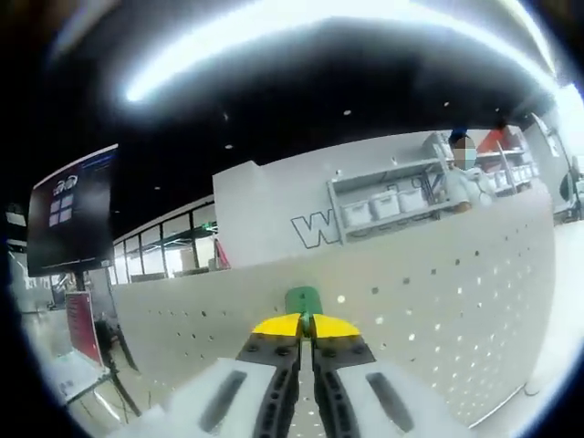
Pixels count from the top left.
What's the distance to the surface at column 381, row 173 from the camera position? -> 2.08 meters
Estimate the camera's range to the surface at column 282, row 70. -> 1.38 meters
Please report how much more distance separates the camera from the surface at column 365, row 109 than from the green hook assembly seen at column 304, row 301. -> 1.91 meters
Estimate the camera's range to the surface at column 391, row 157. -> 2.53 meters
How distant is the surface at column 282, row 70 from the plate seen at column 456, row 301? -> 1.99 meters
